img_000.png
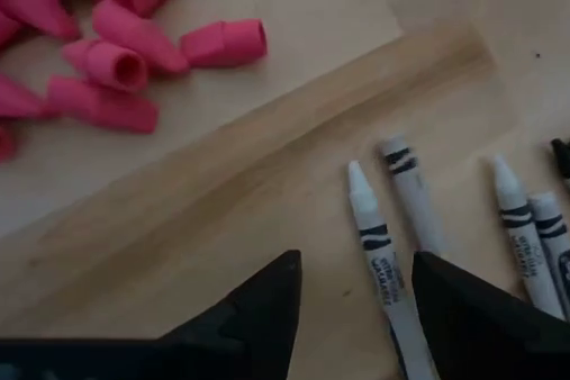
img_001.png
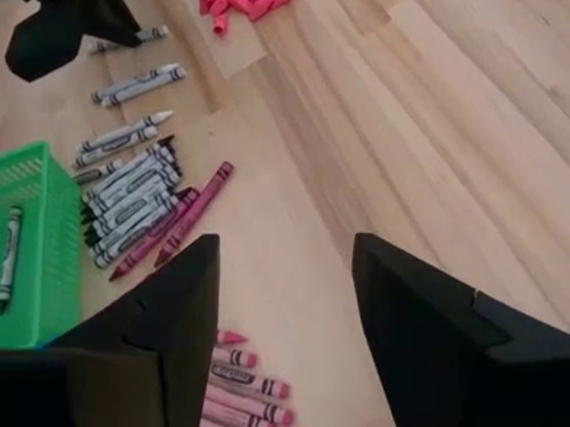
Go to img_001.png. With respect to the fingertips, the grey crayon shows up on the left side of the frame.
